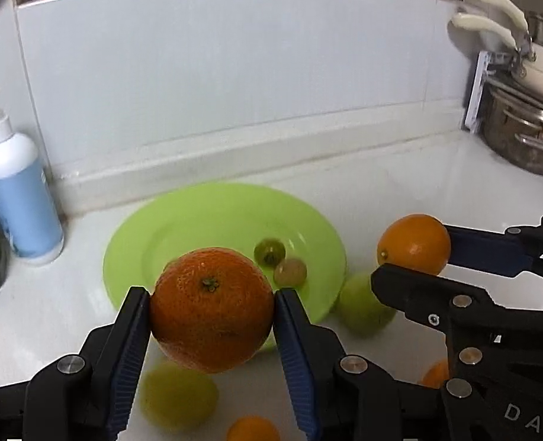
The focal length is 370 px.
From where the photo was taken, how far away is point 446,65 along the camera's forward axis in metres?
0.561

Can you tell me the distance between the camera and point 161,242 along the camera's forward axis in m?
0.348

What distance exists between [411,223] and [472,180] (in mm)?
433

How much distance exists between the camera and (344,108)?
50.6 cm

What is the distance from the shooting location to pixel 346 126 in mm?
507

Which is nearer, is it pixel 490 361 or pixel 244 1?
pixel 490 361

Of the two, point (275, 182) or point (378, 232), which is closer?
point (378, 232)

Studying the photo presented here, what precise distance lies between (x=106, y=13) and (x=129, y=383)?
1.141ft

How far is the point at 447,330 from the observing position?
0.372 feet

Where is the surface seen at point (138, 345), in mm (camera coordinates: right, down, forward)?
(-35, 35, 91)

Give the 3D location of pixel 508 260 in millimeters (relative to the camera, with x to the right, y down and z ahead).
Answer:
(108, 19, 138)

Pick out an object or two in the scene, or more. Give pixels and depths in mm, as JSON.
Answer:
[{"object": "large orange", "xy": [211, 309], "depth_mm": 99}, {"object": "green apple", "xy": [364, 305], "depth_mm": 263}]

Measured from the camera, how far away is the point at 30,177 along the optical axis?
26.5cm

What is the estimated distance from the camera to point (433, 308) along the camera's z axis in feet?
0.408

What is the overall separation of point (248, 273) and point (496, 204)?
0.479 meters

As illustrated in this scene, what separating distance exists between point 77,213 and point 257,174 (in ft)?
0.768

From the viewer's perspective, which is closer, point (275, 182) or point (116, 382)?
point (116, 382)

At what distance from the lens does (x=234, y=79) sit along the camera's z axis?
0.402 metres
